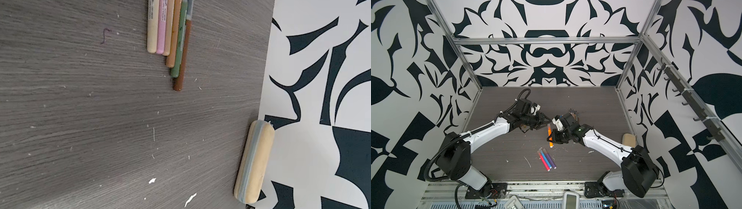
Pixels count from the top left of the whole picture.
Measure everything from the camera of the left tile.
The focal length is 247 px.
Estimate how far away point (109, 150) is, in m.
0.251
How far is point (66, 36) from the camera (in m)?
0.194
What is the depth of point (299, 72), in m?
0.603
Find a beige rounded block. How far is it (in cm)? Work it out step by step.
Location: (256, 159)
Endpoints: (241, 158), (267, 165)
Size in the image = √((267 − 241)² + (165 − 158)²) = 27 px
True size ≈ 6.0 cm
Depth = focal length × true size / size in the image = 247 × 6.0 / 27 = 54.9 cm
